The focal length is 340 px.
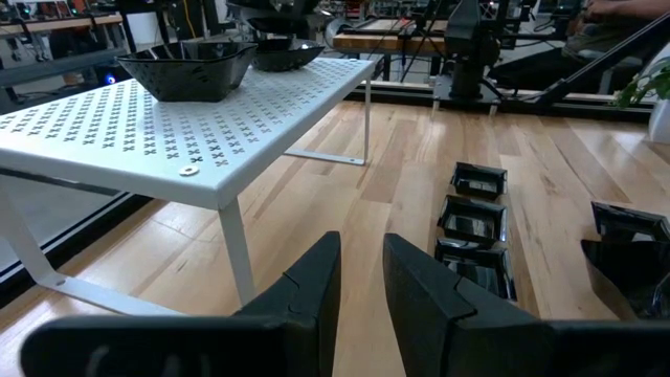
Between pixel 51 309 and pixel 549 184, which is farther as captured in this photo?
pixel 549 184

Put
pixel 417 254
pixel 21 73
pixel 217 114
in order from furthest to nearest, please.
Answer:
pixel 21 73 → pixel 217 114 → pixel 417 254

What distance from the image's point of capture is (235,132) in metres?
0.22

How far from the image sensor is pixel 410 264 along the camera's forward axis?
82mm

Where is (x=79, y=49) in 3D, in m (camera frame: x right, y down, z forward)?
(-2.387, -1.314, 3.096)

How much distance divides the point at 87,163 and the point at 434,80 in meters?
0.73

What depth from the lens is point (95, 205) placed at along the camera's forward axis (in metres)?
0.36

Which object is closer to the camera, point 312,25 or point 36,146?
point 36,146

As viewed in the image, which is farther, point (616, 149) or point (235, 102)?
point (616, 149)

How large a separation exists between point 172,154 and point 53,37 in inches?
153.42

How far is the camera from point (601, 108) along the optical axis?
610 mm

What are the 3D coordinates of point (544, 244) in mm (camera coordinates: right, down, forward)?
(202, 51, 327)

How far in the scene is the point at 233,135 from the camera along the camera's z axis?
0.21m

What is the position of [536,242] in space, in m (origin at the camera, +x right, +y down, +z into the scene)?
(0.196, 0.050, 0.330)

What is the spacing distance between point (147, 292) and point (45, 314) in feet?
0.24

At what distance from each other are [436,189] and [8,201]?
40.9 centimetres

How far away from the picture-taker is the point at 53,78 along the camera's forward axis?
299.8cm

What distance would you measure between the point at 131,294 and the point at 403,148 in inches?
15.62

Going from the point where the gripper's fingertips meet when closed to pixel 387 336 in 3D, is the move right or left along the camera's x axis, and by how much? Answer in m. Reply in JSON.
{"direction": "right", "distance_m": 0.026}

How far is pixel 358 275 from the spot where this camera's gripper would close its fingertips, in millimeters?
193

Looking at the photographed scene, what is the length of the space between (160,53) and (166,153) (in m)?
0.17

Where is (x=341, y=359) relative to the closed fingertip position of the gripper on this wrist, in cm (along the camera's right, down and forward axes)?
(-0.7, 9.4, 11.8)

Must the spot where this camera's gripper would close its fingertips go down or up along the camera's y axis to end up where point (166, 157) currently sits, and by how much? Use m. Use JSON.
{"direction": "up", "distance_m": 0.038}

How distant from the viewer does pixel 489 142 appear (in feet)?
1.76

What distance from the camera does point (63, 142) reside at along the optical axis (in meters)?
0.20

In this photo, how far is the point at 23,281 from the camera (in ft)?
0.94

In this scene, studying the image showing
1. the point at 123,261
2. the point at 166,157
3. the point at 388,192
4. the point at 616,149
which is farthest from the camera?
the point at 616,149
